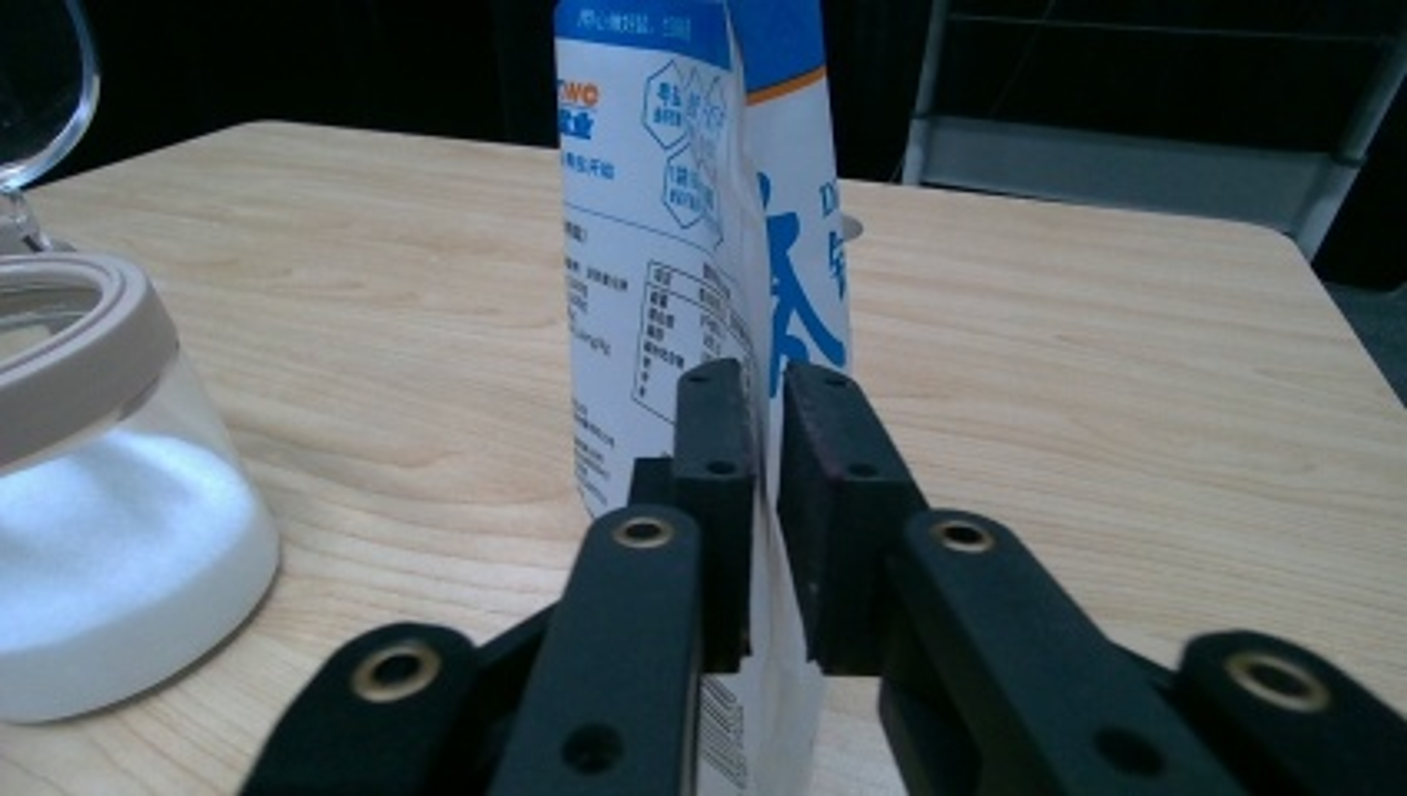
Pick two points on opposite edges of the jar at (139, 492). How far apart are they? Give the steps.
Physical size ~ 10.4 cm
Endpoints: (139, 273), (139, 691)
Size in pixels = 691 - 273 = 418 px
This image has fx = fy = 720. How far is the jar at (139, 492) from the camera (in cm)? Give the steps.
Depth = focal length * physical size / size in pixels = 720 * 10.4 / 418 = 17.9 cm
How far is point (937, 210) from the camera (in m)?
0.436
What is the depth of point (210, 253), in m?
0.413
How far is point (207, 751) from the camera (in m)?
0.172
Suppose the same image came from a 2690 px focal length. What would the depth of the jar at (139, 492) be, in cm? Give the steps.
Depth = focal length * physical size / size in pixels = 2690 * 10.4 / 418 = 66.9 cm
